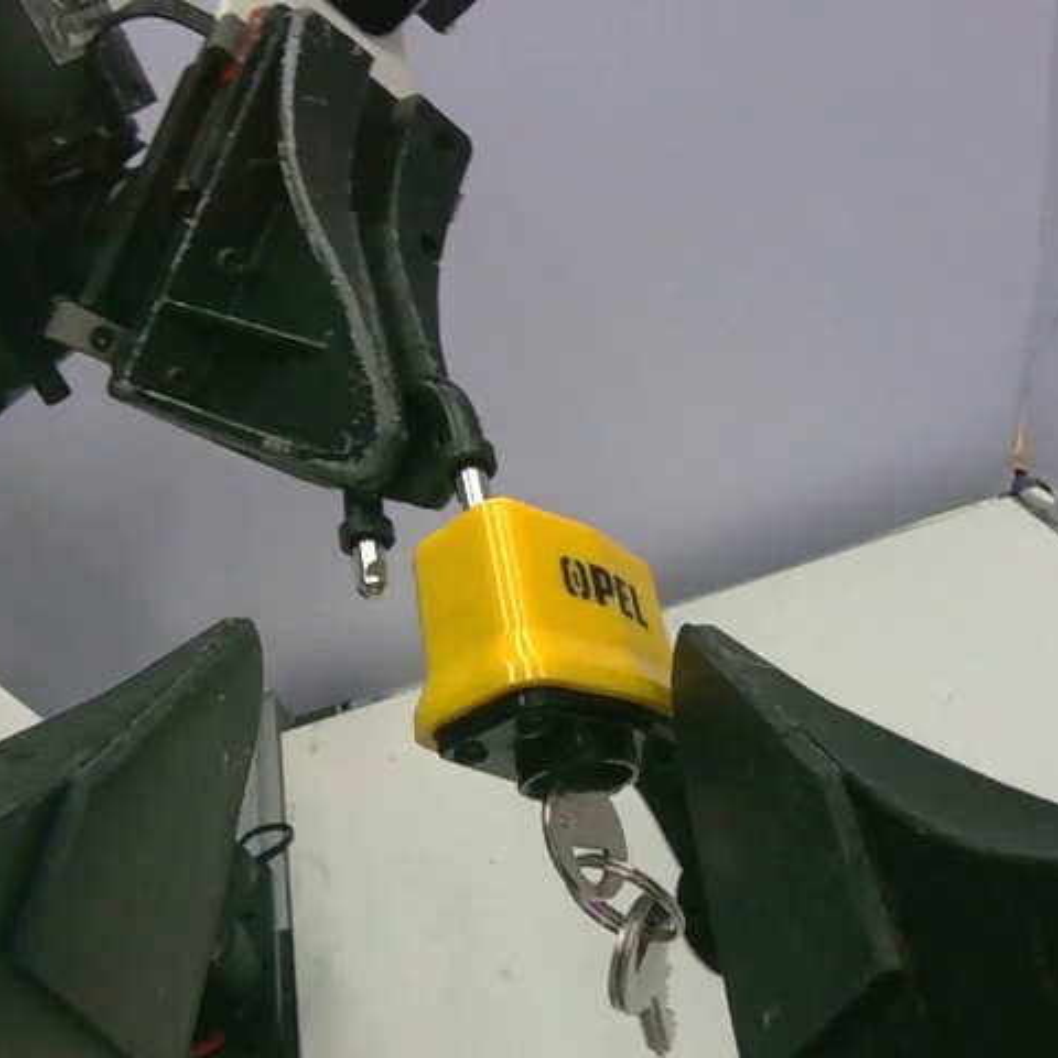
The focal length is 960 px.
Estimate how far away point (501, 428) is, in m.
0.788
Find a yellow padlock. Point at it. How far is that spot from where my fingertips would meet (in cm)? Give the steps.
Where the fingertips would meet: at (463, 645), depth ≈ 14.9 cm
Yellow padlock: at (545, 706), depth ≈ 13.3 cm
Forward = object depth - fingertip depth = 13.3 - 14.9 = -1.6 cm
Right of the fingertips ≈ 1.2 cm
Down from the fingertips ≈ 0.7 cm
Distance = sqrt(forward^2 + right^2 + down^2) = sqrt((-1.6)^2 + 1.2^2 + 0.7^2) = 2.1 cm
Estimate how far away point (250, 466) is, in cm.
75.3
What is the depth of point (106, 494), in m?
0.741
